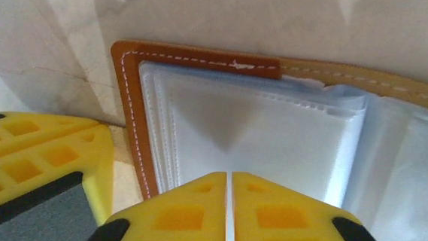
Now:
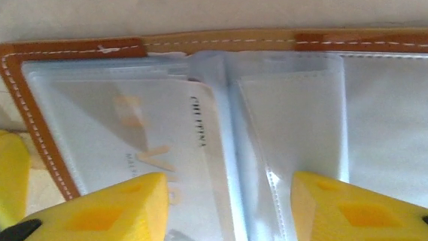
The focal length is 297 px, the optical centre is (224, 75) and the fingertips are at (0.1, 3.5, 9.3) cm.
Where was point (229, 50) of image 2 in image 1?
[374, 91]
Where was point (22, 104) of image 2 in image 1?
[128, 100]
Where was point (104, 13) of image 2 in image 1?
[241, 28]
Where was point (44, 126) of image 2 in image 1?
[143, 125]
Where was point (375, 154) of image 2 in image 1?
out of view
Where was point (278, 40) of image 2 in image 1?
out of view
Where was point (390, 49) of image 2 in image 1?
out of view
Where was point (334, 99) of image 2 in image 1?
out of view
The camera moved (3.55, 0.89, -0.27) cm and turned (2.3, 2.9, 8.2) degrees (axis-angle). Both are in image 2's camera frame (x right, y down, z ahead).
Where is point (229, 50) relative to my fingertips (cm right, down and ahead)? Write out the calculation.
Same point in image 1: (374, 91)
Lens distortion: small
With the camera's turn undone = (374, 91) rotated by (-2.3, -2.9, -8.2) degrees = (357, 82)
Shift in x = 357 - 229 = 128 px
Pixels from centre = 357 - 224 = 133 px
Depth = (focal length * move right - pixels from centre * move ahead) / shift = (297 * 3.55 - 133 * (-0.27)) / 128 = (1054.35 - (-35.91)) / 128 = 1090.26 / 128 = 8.5 cm
Right of the camera = (x - centre x) * depth / focal length = (229 - 224) * 8.5 / 297 = 0.1 cm
Down from the camera = (y - centre y) * depth / focal length = (50 - 75) * 8.5 / 297 = -0.7 cm
From the fingertips = (right, down, depth) - fingertips = (0.1, -0.7, 8.5) - (0.1, 3.5, 9.3) = (0.0, -4.2, -0.8) cm
Between the fingers? no
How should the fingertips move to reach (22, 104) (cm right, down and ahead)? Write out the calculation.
Same point in image 1: (128, 100)
Lens distortion: small
With the camera's turn undone = (128, 100) rotated by (-2.3, -2.9, -8.2) degrees = (116, 127)
Shift in x = 116 - 22 = 94 px
Pixels from centre = 116 - 224 = -108 px
Depth = (focal length * move right - pixels from centre * move ahead) / shift = (297 * 3.55 - (-108) * (-0.27)) / 94 = (1054.35 - 29.16) / 94 = 1025.19 / 94 = 10.9 cm
Right of the camera = (x - centre x) * depth / focal length = (22 - 224) * 10.9 / 297 = -7.4 cm
Down from the camera = (y - centre y) * depth / focal length = (104 - 75) * 10.9 / 297 = 1.1 cm
From the fingertips = (right, down, depth) - fingertips = (-7.4, 1.1, 10.9) - (0.1, 3.5, 9.3) = (-7.5, -2.4, 1.6) cm
Between the fingers? no
